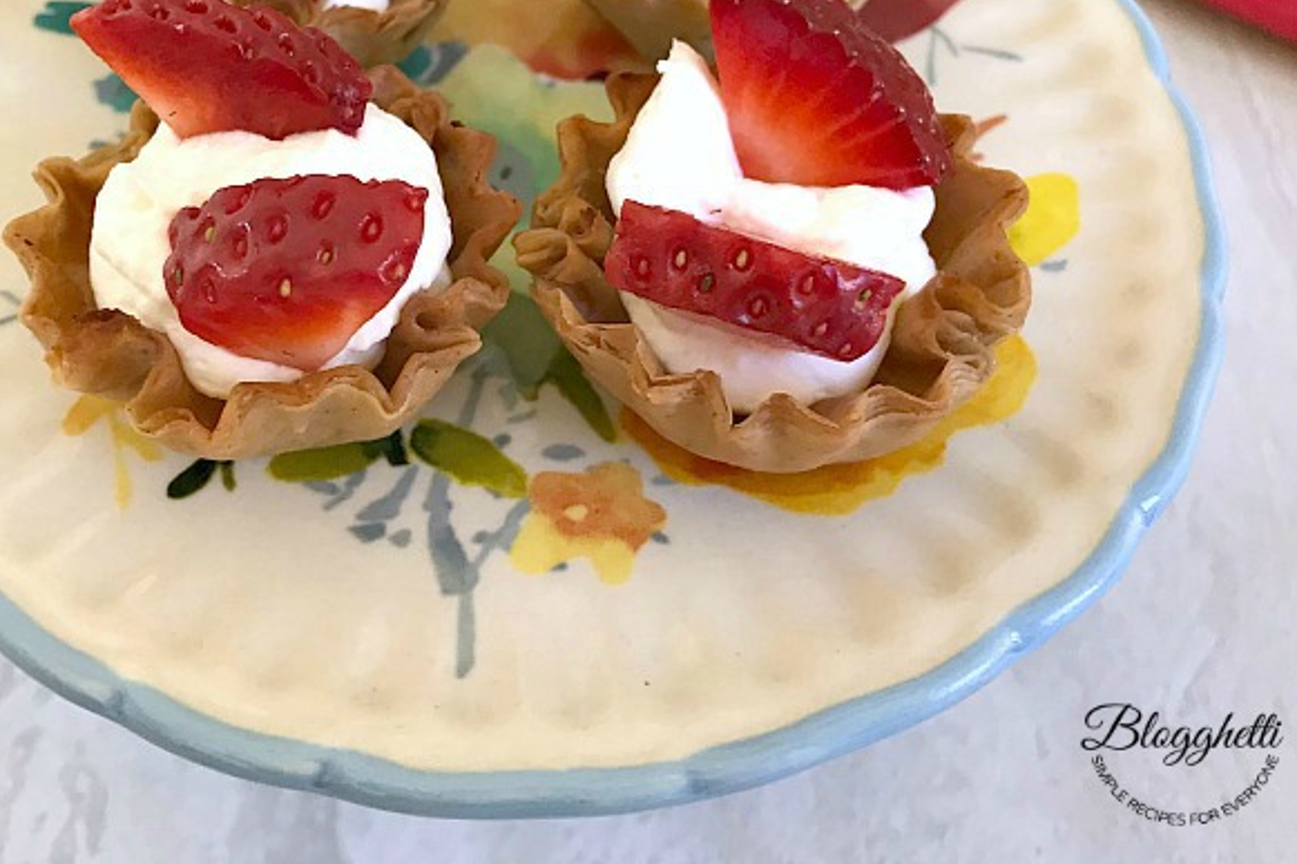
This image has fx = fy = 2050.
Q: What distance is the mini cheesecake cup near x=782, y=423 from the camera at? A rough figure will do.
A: The mini cheesecake cup near x=782, y=423 lies at roughly 19cm from the camera.
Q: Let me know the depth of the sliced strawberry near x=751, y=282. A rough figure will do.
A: The image puts the sliced strawberry near x=751, y=282 at a depth of 19cm.
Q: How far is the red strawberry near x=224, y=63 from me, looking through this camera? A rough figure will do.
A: Along the camera's viewing axis, the red strawberry near x=224, y=63 is 19cm out.
